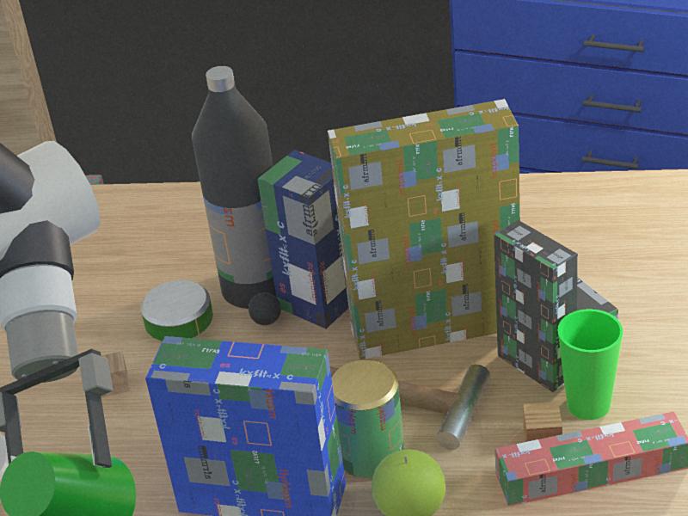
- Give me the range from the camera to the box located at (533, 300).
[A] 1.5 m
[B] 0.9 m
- A
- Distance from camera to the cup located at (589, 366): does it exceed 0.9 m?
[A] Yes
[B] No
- A
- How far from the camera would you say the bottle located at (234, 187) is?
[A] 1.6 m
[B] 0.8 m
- A
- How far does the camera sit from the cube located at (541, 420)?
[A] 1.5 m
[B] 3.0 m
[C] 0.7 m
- A
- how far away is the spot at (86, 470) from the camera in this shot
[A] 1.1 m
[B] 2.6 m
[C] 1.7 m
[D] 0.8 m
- A
